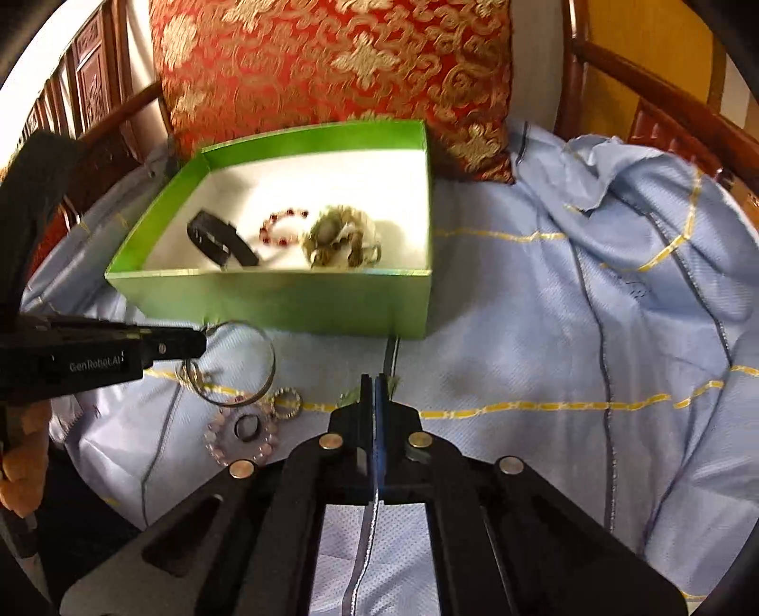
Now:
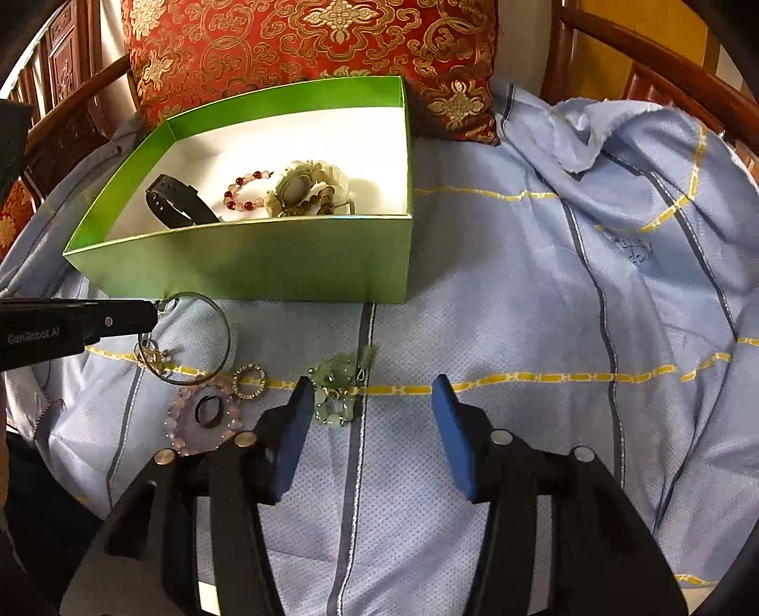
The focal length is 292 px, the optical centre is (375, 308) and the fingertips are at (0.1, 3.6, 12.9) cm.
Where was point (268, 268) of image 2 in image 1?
[304, 306]
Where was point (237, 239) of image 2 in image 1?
[280, 283]
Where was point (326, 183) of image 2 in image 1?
[355, 225]
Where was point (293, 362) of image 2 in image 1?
[326, 388]
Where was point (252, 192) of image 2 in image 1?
[285, 229]
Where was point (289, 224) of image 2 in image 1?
[325, 275]
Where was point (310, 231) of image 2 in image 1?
[342, 282]
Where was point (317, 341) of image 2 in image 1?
[346, 371]
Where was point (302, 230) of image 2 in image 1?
[336, 280]
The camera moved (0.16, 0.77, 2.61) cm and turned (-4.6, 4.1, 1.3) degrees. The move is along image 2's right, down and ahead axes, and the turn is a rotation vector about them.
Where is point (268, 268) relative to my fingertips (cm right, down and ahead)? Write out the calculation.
Same point in image 1: (304, 306)
Lens distortion: too large to triangulate
Estimated depth ≈ 15.0 cm
Right of the camera ≈ -5.8 cm
Down from the camera ≈ -2.1 cm
Offset = (right, down, depth) - fingertips = (-5.8, -2.1, 15.0) - (0.1, 3.6, 12.9) = (-5.9, -5.7, 2.1) cm
Would the fingertips close on that exact spot? no
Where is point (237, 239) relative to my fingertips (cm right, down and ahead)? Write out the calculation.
Same point in image 1: (280, 283)
Lens distortion: too large to triangulate
Estimated depth ≈ 12.8 cm
Right of the camera ≈ -6.7 cm
Down from the camera ≈ -3.4 cm
Offset = (right, down, depth) - fingertips = (-6.7, -3.4, 12.8) - (0.1, 3.6, 12.9) = (-6.8, -7.0, -0.1) cm
Would the fingertips close on that exact spot? no
